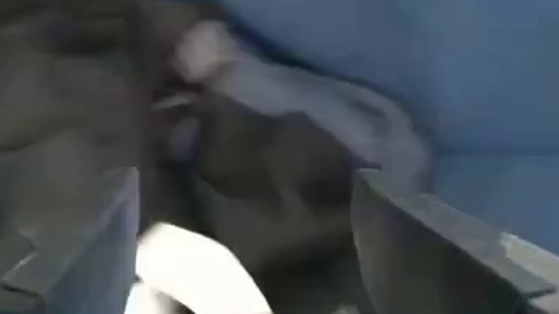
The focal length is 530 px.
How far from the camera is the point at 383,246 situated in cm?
9.5

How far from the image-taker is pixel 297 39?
303mm

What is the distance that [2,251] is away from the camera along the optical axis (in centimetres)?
6.5

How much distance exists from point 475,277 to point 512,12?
190mm

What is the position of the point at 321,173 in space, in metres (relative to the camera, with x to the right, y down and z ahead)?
(0.019, 0.008, 0.261)

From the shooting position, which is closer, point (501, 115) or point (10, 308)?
point (10, 308)

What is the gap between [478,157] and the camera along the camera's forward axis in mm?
305

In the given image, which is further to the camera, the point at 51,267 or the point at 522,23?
the point at 522,23

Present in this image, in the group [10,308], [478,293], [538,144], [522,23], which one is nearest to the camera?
[10,308]

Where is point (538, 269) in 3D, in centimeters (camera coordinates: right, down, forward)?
(3.2, 1.4, 7.2)

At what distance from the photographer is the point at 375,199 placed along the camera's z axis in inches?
3.83

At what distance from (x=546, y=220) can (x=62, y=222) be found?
0.799 ft

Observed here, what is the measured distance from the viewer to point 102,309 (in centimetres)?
7.8

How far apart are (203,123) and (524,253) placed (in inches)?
7.99

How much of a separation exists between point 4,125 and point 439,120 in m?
0.237

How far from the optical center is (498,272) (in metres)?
0.070

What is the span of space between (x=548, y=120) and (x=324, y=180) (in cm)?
11.4

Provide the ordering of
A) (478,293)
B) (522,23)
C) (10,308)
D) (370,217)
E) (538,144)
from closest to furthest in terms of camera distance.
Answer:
(10,308) < (478,293) < (370,217) < (522,23) < (538,144)

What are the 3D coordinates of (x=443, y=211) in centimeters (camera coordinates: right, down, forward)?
(2.6, 0.8, 9.0)

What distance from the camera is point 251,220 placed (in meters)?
0.248

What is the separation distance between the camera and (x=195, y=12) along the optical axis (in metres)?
0.276

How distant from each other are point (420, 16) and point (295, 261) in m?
0.128

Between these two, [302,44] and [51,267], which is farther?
[302,44]
